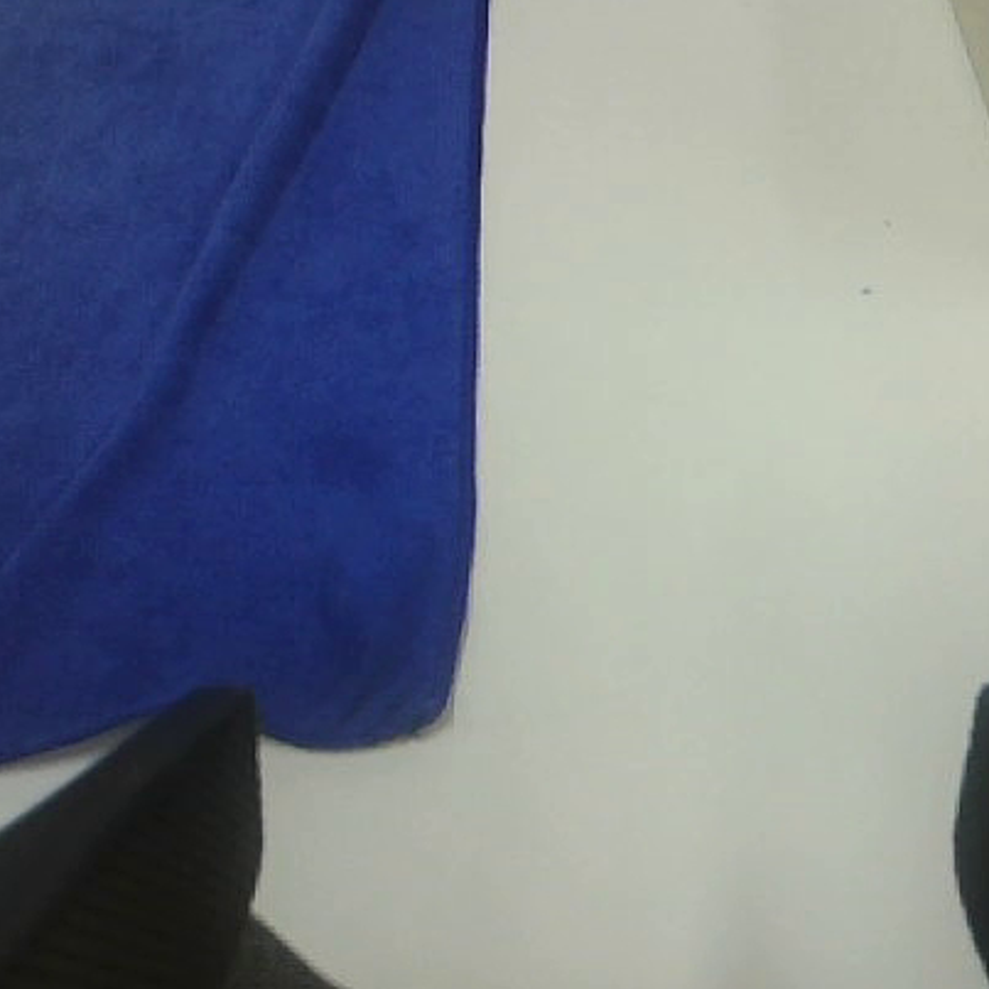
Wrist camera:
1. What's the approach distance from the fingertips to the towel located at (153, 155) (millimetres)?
374 millimetres
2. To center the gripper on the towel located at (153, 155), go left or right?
left
